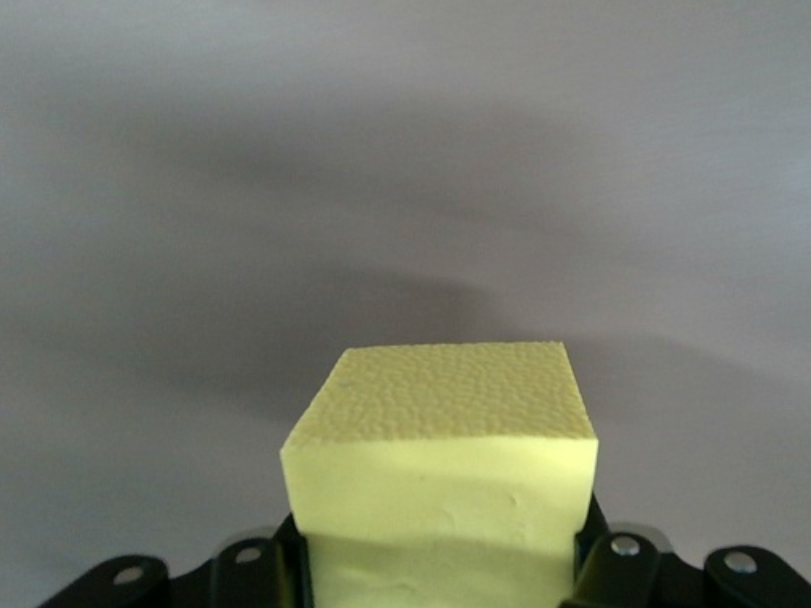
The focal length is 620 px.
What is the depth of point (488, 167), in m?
0.23
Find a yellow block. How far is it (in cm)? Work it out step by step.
Position in the image: (442, 461)
Edges: (288, 493), (589, 493)
Span in pixels = 589 - 288 = 301 px
Actual span ≈ 5.8 cm
Depth = focal length * actual span / span in pixels = 620 * 5.8 / 301 = 11.9 cm
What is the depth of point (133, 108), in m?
0.24
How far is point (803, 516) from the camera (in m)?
0.23
